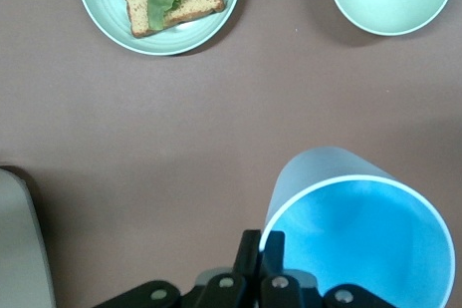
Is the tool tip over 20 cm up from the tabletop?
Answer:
Yes
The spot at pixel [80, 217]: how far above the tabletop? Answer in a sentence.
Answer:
It's 0.0 cm up.
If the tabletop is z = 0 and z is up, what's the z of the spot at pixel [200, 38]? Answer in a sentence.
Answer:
Its height is 1.5 cm.
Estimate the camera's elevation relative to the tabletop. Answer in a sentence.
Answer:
The camera is at 48.4 cm.
